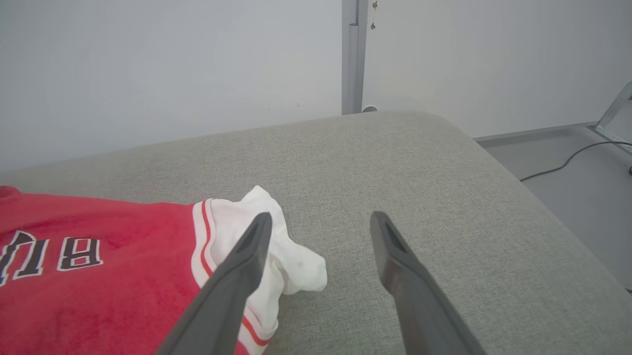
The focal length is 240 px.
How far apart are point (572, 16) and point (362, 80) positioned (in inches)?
24.25

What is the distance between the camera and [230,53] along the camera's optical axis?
45.6 cm

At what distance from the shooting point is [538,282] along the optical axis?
19.5 centimetres

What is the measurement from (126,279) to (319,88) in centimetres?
47.5

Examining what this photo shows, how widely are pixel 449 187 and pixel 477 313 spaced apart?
5.26 inches

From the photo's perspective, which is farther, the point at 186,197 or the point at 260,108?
the point at 260,108

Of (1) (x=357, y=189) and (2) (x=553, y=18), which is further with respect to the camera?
(2) (x=553, y=18)

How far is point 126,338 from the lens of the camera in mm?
150

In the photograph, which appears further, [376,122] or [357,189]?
[376,122]

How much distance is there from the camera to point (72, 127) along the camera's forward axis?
0.470 meters

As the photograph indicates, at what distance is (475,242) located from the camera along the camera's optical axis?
223 mm

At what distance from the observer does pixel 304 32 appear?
18.18 inches

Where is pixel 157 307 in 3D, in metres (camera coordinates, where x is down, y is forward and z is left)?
(0.090, 0.166, 0.109)

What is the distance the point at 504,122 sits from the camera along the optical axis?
81.5cm

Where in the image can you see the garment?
(99, 295)

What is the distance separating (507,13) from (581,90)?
512mm

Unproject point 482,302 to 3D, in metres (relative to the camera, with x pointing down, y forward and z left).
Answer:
(0.097, 0.185, -0.128)

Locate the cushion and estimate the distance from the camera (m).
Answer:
[395,163], 0.304 m

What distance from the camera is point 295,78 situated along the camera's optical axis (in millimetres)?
513
